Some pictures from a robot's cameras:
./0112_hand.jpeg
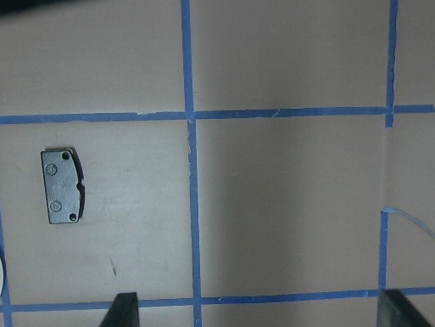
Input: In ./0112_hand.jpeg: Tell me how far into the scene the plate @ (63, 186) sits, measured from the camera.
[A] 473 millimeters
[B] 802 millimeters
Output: [A] 473 millimeters
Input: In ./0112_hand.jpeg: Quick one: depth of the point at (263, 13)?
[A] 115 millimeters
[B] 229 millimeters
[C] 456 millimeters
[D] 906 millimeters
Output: [C] 456 millimeters
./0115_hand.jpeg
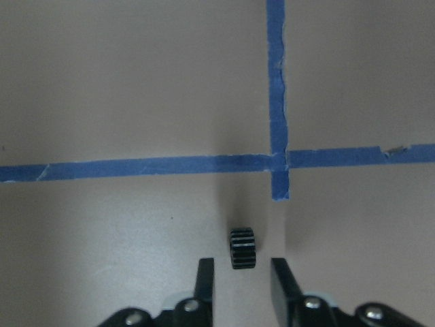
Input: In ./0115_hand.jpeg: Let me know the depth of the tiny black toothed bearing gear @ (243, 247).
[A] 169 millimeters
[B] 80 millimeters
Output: [A] 169 millimeters
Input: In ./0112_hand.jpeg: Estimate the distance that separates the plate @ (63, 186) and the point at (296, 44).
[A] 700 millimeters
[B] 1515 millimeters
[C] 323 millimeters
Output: [C] 323 millimeters
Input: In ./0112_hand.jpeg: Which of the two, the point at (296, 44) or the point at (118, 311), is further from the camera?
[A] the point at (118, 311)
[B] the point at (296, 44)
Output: [B] the point at (296, 44)
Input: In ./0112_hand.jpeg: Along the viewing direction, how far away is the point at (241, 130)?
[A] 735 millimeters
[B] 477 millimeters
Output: [B] 477 millimeters
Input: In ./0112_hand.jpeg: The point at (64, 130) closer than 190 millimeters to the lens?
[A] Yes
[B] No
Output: [B] No
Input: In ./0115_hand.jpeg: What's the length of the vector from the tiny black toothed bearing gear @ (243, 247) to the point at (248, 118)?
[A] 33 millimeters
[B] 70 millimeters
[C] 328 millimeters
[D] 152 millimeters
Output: [B] 70 millimeters
